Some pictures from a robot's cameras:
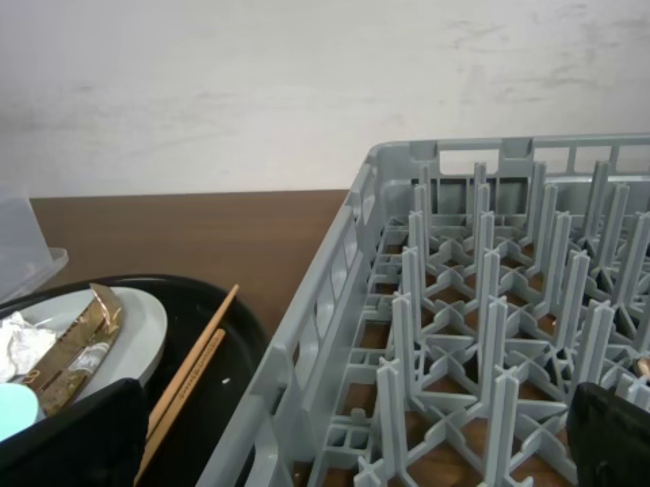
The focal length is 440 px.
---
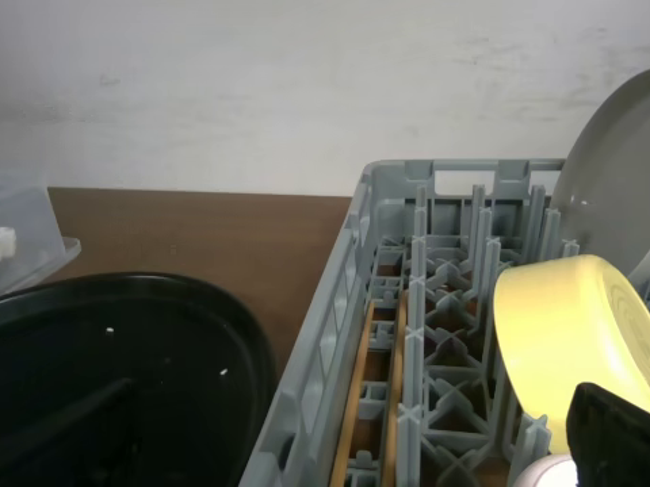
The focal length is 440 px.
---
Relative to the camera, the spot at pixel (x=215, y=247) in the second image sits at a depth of 21.6 inches.
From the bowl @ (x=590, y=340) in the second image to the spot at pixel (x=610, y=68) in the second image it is 17.5 inches.
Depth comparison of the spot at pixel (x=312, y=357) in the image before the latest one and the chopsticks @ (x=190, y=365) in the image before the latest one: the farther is the chopsticks @ (x=190, y=365) in the image before the latest one.
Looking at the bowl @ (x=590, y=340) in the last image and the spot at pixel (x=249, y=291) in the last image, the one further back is the spot at pixel (x=249, y=291) in the last image.
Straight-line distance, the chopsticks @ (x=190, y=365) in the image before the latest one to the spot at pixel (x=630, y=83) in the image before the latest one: 22.3 inches.
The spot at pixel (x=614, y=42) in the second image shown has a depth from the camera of 18.6 inches.
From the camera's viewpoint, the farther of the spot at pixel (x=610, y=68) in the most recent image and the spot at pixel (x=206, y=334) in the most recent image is the spot at pixel (x=610, y=68) in the most recent image.
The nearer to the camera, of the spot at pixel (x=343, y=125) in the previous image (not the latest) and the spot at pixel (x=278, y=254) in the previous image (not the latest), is the spot at pixel (x=278, y=254) in the previous image (not the latest).
